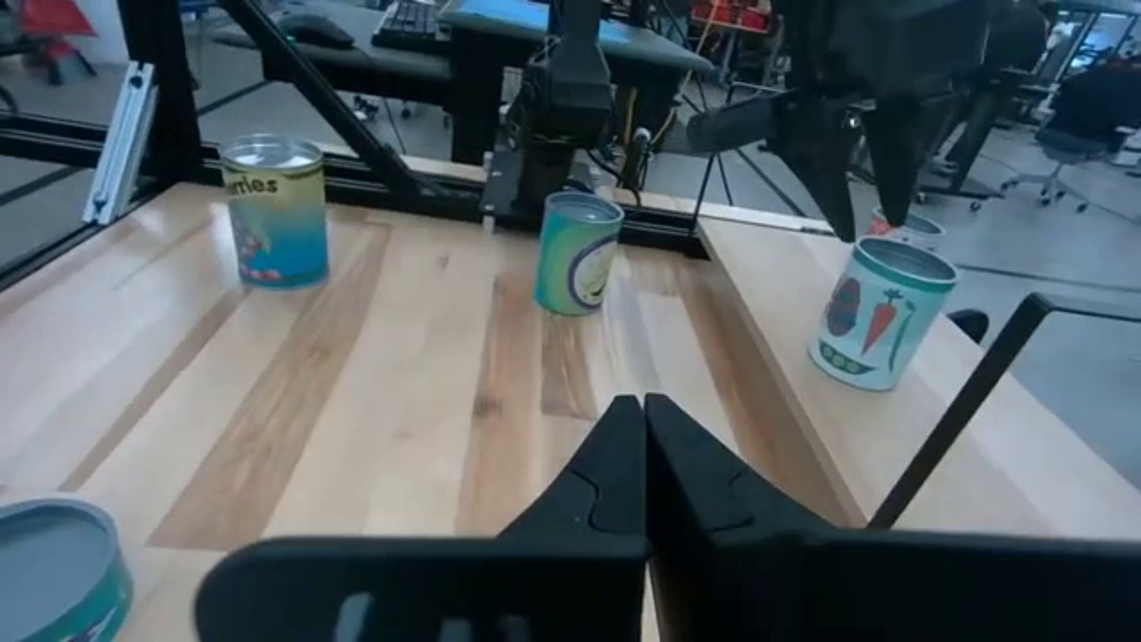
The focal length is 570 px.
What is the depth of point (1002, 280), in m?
3.088
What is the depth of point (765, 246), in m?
0.573
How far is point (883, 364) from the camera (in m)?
0.375
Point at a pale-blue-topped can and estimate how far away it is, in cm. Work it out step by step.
Pixel: (897, 282)
Endpoints: (849, 384), (913, 247)
Size in the image = sqrt((913 - 849)^2 + (384 - 247)^2) = 151 px
Actual size: about 10.0 cm
Distance = focal length * actual size / size in the image = 570 * 10.0 / 151 = 37.7 cm
